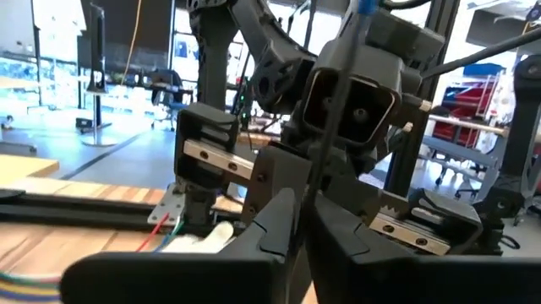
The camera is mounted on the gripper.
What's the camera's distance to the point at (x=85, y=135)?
3.66 m
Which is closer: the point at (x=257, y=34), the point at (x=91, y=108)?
the point at (x=257, y=34)
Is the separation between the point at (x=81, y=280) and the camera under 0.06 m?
yes
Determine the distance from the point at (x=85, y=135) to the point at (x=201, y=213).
4.00 m
